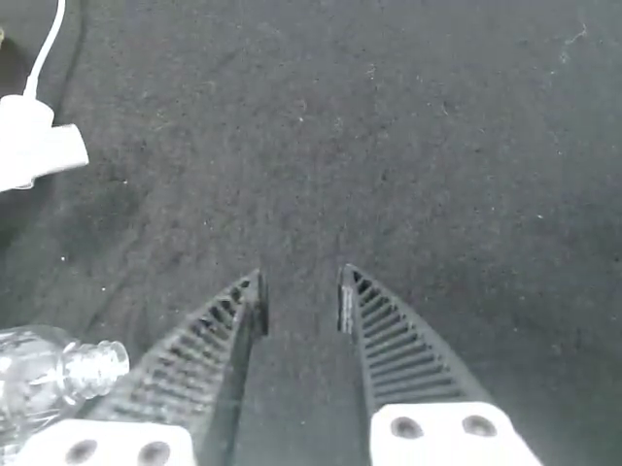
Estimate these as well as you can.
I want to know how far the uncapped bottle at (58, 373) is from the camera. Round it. Roughly 17 centimeters.
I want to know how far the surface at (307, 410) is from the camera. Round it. Roughly 18 centimeters.
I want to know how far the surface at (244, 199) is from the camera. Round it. Roughly 21 centimeters.
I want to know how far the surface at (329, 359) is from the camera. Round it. Roughly 18 centimeters.
